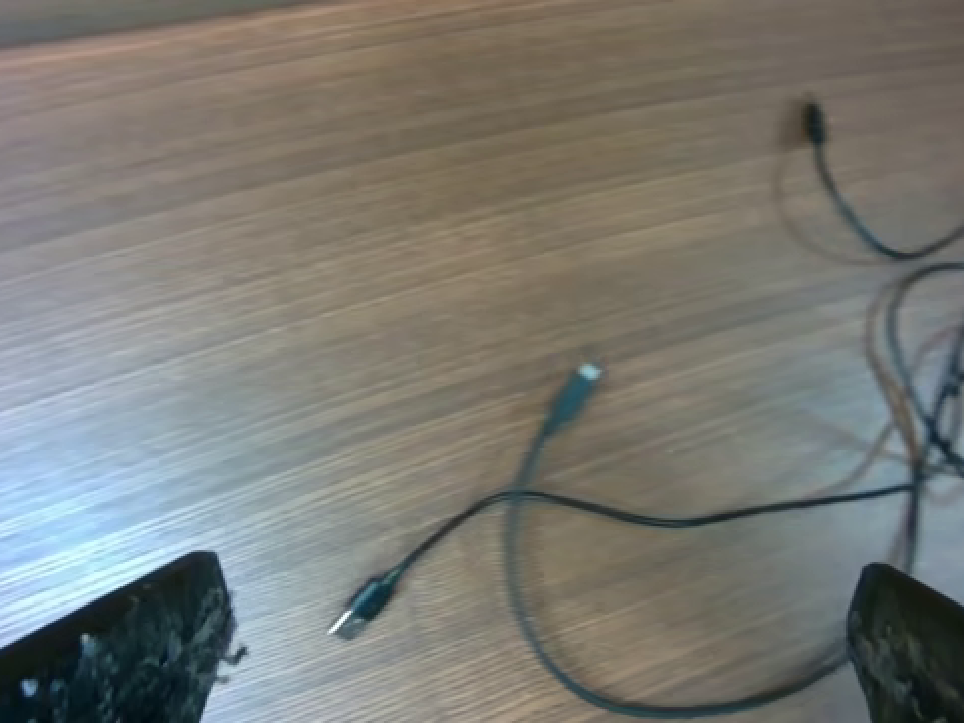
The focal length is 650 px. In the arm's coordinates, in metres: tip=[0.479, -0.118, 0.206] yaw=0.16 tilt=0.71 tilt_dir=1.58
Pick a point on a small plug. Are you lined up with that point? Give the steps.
Small plug: pixel (368, 603)
Where the gripper would land, going straight down: (483, 545)
Gap right in the image ≈ -0.050 m
Gap up in the image ≈ -0.025 m
Image right, in the arm's axes = (cos(yaw), sin(yaw)) = (cos(0.16), sin(0.16)) = (0.987, 0.159)
Image up, in the arm's axes = (-sin(yaw), cos(yaw)) = (-0.159, 0.987)
Move = gap right × image right + gap up × image up = -0.050 × (0.987, 0.159) + (-0.025) × (-0.159, 0.987) = (-0.045, -0.033) m
New position = tip + move = (0.479, -0.118) + (-0.045, -0.033) = (0.434, -0.151) m
Distance to move = √((-0.045)² + (-0.033)²) = 0.056 m
Lined up (within 0.02 m)? 0.056 ≥ 0.02, so no
